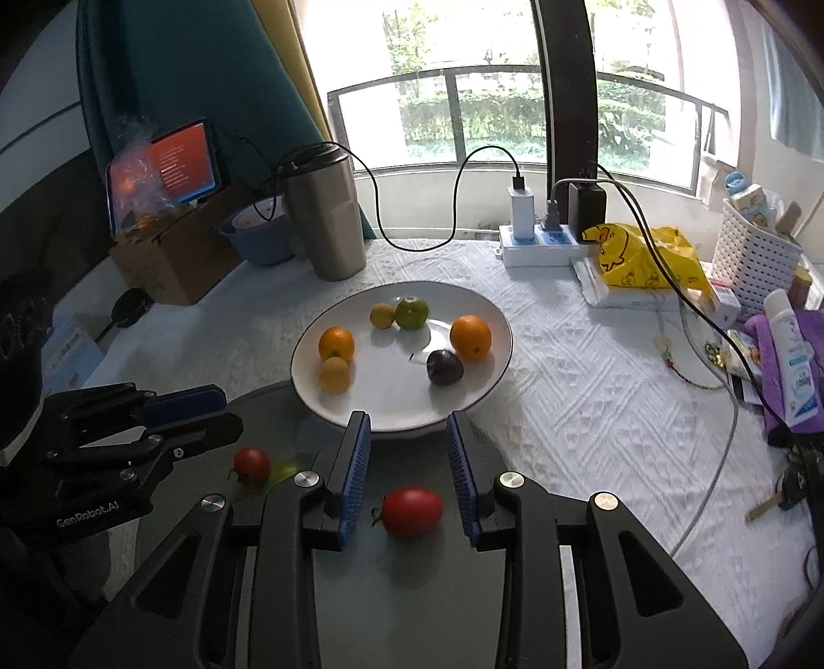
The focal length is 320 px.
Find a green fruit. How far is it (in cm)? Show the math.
Location: (413, 312)
Opposite edges: (395, 313), (429, 313)
Span in the image = 429 - 395 = 34 px
True span ~ 3.0 cm
Distance from the camera = focal length * true span / span in the image = 320 * 3.0 / 34 = 28.2 cm
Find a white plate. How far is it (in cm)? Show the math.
Location: (390, 386)
Opposite edges: (291, 371), (512, 343)
Span in the image = sqrt((512 - 291)**2 + (371 - 343)**2) = 223 px
True span ~ 17.4 cm
Distance from the camera = focal length * true span / span in the image = 320 * 17.4 / 223 = 25.0 cm
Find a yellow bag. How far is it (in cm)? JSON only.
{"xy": [624, 259], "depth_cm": 25.1}
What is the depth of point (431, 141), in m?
1.67
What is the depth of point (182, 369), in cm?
31.4
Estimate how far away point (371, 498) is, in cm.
18.4
